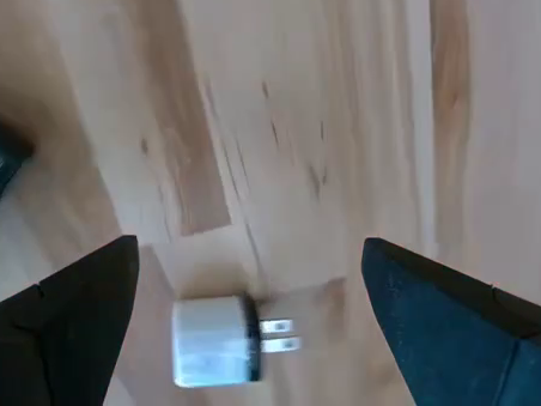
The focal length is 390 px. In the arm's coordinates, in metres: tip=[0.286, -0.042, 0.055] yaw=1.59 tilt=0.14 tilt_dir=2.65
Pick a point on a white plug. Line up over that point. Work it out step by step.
White plug: pixel (216, 341)
Where the gripper would land: (232, 212)
Error right in the image ≈ -0.008 m
Error up in the image ≈ -0.046 m
Image right, in the arm's axes = (cos(yaw), sin(yaw)) = (cos(1.59), sin(1.59)) = (-0.019, 1.000)
Image up, in the arm's axes = (-sin(yaw), cos(yaw)) = (-1.000, -0.019)
Move = error right * image right + error up * image up = -0.008 * (-0.019, 1.000) + (-0.046) * (-1.000, -0.019) = (0.046, -0.007) m
New position = tip + move = (0.286, -0.042) + (0.046, -0.007) = (0.332, -0.049) m
Length of the move = sqrt(0.046^2 + (-0.007)^2) = 0.047 m
Lined up before moving (within 0.02 m)? 0.047 >= 0.02, so no
